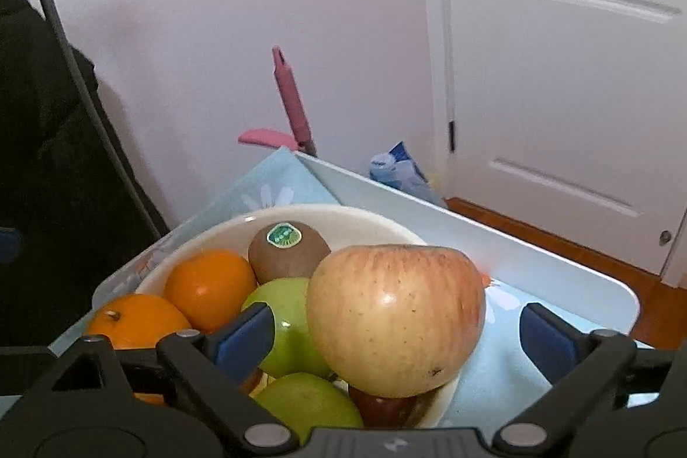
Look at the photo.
If the photo is revealed on screen with an upward wipe, which of the large apple at <395, 316> or the dark jacket at <35, 158> shows up first?
Answer: The large apple
Would sliding the dark jacket at <35, 158> leftward in the image start closing the horizontal gap to the large apple at <395, 316>?
Answer: No
If the dark jacket at <35, 158> and the large apple at <395, 316> swapped places, would the dark jacket at <35, 158> end up closer to the camera than it is now?
Answer: Yes
If x runs from the photo's left edge rightward, is the large apple at <395, 316>'s x minus the dark jacket at <35, 158>'s x positive?
Answer: Yes
If you index the photo as a matrix with rows counted from the top, does the large apple at <395, 316> sit in a later row than the dark jacket at <35, 158>?
Answer: Yes
